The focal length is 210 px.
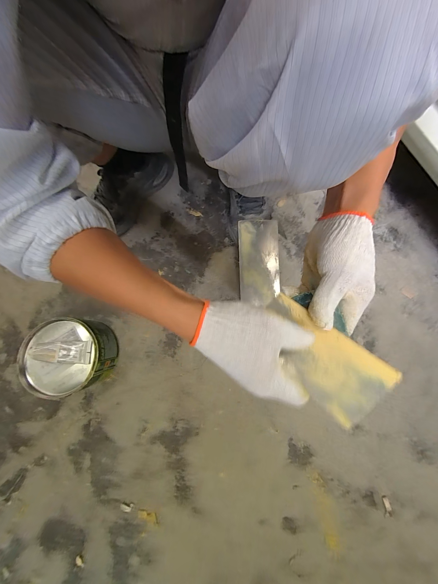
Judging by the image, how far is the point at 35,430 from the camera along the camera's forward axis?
472 millimetres

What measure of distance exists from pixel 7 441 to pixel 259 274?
0.678 meters

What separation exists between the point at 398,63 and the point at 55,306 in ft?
2.206

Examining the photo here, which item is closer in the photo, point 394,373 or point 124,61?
point 394,373

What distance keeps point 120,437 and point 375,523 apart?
1.902 ft

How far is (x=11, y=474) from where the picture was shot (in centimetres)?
46.0

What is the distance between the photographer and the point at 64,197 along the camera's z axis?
21.3 centimetres

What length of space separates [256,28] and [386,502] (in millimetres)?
768

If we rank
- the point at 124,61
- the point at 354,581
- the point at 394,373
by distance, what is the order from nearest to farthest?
the point at 394,373, the point at 124,61, the point at 354,581

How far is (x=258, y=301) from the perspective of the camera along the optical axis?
1.677 feet

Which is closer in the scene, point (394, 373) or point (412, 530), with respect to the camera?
point (394, 373)

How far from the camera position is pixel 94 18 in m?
0.256

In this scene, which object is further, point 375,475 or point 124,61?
point 375,475

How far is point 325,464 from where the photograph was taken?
1.539 ft

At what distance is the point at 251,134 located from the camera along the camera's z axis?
0.151 metres

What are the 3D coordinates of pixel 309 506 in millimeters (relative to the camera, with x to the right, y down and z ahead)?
(194, 461, 458)

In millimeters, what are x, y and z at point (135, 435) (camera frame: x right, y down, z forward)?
(-188, 322, 477)

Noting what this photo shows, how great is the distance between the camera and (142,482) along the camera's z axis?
1.508 ft

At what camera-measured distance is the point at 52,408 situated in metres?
0.484

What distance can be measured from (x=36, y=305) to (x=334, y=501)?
0.817 meters

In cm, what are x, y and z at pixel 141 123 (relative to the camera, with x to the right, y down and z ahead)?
(-13.0, -28.1, 35.4)

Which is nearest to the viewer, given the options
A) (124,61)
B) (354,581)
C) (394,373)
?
(394,373)

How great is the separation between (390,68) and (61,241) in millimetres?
272
